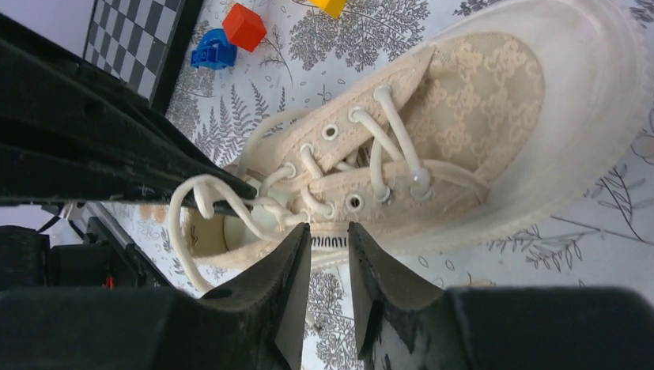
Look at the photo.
The distance from the camera to the spot at pixel (52, 163) is 5.0 in.
The spot at pixel (367, 220) has a depth from the camera of 6.2 in.
The z-distance from the camera to the spot at pixel (153, 166) is 5.9 in.
Subtracting the depth of the spot at pixel (301, 277) from that of the spot at pixel (5, 214) gives 19.9 in.
The spot at pixel (224, 28) appears at a camera distance of 11.9 in.
The spot at pixel (52, 163) and the spot at pixel (153, 166) sit about 1.4 in from each other.
